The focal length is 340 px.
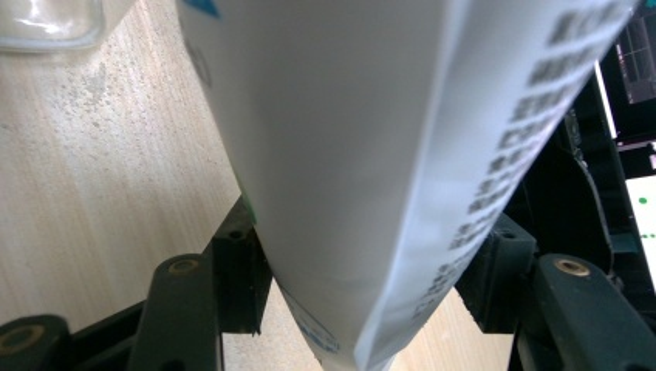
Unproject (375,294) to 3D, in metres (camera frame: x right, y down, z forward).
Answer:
(0.009, 0.020, 0.062)

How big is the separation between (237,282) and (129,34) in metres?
0.12

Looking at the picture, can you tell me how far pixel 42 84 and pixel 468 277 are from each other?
0.14 m

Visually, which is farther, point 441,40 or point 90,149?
point 90,149

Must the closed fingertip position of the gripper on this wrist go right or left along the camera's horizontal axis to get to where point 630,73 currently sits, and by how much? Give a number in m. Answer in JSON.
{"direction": "right", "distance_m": 1.102}

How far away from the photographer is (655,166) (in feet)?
4.10

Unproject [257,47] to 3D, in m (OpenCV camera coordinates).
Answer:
(-0.008, -0.016, 0.040)

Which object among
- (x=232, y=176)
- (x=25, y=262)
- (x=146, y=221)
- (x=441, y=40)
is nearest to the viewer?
(x=441, y=40)

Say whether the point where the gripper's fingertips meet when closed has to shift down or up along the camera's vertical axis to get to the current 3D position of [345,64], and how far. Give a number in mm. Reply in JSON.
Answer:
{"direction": "up", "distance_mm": 20}

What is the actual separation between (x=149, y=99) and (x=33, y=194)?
0.173 feet

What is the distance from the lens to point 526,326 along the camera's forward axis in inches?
2.79

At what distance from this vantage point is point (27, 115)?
0.10 meters

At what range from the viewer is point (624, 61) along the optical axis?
1226 mm

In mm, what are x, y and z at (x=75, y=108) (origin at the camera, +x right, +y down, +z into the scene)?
(-86, -26, 113)

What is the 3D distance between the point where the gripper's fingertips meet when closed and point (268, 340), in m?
0.09

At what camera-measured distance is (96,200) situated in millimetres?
113

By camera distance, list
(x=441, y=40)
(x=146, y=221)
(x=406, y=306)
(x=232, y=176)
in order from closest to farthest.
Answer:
1. (x=441, y=40)
2. (x=406, y=306)
3. (x=146, y=221)
4. (x=232, y=176)

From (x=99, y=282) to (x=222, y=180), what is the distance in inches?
2.40

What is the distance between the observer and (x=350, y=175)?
0.153ft

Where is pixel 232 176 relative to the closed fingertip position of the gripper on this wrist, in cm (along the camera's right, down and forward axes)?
(-5.3, -1.0, 4.4)

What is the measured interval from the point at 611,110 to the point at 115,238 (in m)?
1.69

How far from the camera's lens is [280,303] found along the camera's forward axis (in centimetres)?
16.3

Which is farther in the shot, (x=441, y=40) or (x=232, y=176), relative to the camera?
(x=232, y=176)

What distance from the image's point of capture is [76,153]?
0.11 m

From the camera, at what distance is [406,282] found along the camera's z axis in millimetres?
62

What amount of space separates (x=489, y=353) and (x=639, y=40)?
140.6cm
